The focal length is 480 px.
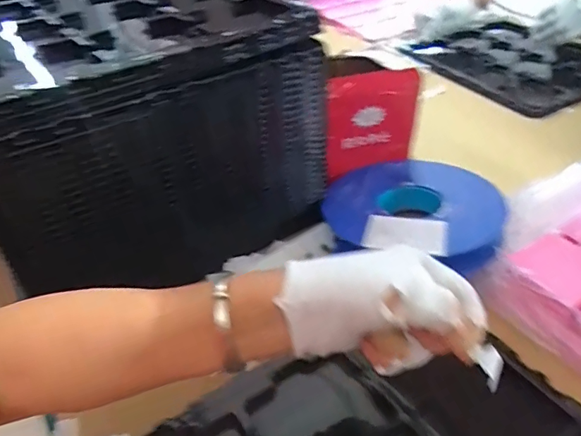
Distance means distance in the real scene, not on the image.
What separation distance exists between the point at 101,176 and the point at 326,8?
0.951 metres

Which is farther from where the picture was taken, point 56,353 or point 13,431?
point 13,431

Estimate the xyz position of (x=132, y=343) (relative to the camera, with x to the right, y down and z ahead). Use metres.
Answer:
(-0.096, 0.076, 0.287)

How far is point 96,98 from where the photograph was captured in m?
0.370

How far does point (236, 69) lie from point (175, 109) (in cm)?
6.8

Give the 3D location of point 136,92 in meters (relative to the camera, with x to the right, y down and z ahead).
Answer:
(-0.125, -0.102, 0.387)

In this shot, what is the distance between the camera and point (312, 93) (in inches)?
19.06

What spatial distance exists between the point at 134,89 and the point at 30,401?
0.239 metres

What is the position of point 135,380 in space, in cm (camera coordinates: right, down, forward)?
(-9.7, 10.2, 29.8)

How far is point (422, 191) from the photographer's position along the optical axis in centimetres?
57.1

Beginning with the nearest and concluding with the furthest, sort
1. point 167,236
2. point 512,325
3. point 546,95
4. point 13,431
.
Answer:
point 512,325 → point 167,236 → point 546,95 → point 13,431

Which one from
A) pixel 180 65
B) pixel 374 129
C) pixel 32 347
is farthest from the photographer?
pixel 374 129

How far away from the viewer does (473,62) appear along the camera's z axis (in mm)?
987

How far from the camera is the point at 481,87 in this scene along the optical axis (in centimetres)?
85.2

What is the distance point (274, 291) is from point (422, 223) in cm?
27.6

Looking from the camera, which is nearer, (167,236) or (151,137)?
(151,137)

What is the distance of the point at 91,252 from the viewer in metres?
0.524

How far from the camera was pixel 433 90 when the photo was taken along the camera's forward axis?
86.3 cm

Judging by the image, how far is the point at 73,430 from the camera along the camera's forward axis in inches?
15.76

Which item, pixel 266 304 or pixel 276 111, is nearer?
pixel 266 304

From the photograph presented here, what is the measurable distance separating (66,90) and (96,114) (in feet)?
0.089

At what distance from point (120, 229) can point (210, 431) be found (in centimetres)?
24.4

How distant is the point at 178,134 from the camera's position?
1.420 ft
